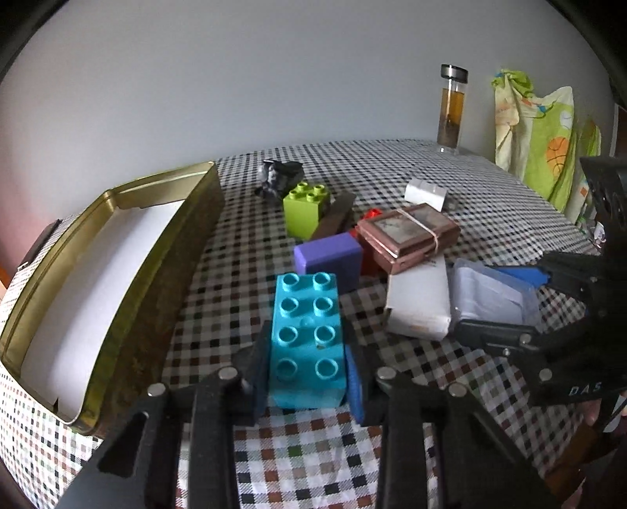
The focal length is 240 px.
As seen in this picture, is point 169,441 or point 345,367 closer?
point 169,441

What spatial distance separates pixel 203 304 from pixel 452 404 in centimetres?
15.2

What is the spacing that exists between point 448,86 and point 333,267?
48.0 cm

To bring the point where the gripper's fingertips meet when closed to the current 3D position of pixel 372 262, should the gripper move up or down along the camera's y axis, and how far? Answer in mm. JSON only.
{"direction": "up", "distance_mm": 38}

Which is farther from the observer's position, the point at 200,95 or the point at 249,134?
the point at 249,134

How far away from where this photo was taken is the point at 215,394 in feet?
0.21

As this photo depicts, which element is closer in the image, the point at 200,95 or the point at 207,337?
the point at 207,337

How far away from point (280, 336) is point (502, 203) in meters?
0.36

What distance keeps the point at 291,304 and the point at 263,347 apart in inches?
1.09

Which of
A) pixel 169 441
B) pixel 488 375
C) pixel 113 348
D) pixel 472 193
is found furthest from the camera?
pixel 472 193

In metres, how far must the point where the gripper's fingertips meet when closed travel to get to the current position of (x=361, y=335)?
0.03

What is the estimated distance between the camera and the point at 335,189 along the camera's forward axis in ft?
0.87

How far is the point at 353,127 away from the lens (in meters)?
0.41

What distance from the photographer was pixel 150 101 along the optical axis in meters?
0.28

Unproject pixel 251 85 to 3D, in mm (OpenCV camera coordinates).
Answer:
(-103, -338, 342)

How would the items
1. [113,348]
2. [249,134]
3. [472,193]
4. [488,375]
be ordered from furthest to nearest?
[249,134], [472,193], [488,375], [113,348]

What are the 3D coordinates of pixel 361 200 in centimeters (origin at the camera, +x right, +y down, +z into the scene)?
(5.8, -7.2, 24.6)

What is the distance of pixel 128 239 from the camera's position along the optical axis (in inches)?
8.19

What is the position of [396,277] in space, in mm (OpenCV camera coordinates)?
(52, 6, 134)

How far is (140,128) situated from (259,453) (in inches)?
19.89

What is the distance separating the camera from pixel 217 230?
216 mm

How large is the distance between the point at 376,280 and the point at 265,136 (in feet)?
1.28

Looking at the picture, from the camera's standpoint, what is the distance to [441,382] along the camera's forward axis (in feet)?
0.36

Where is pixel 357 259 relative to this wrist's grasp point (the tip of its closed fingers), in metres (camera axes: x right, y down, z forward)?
(0.030, -0.040, 0.012)

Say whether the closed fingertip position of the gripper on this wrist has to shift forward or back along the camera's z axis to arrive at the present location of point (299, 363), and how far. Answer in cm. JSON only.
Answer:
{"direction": "back", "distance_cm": 3.5}

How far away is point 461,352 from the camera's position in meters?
0.12

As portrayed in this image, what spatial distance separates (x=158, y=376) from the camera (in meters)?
0.11
